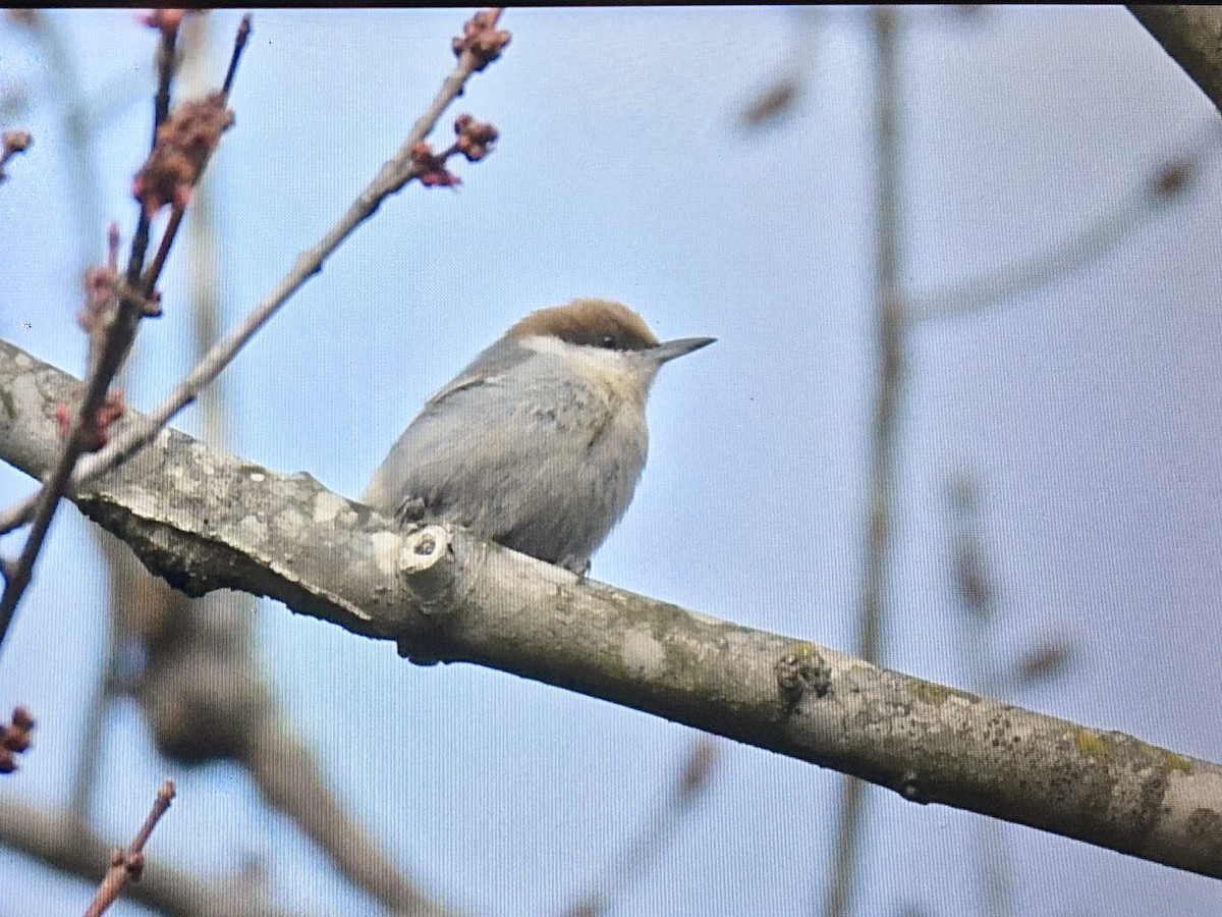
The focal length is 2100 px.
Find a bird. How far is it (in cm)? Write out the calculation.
Position in the image: (534, 435)
Edge pixels: (399, 524), (713, 337)
Span in the image = √((713 − 399)² + (524 − 337)²) = 365 px
Physical span ≈ 7.8 cm
Distance from the camera = focal length × physical span ÷ span in the image = 2100 × 7.8 ÷ 365 = 44.9 cm
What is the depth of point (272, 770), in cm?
44.0
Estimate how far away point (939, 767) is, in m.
0.366
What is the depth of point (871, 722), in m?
0.365
